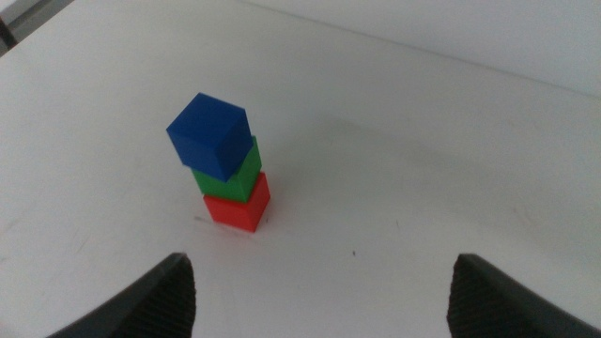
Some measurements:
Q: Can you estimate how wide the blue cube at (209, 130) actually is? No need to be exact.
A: About 70 millimetres
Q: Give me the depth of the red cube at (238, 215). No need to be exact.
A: About 442 millimetres
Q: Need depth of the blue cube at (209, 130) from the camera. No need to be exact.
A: About 361 millimetres
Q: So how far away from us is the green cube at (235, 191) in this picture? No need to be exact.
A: About 414 millimetres
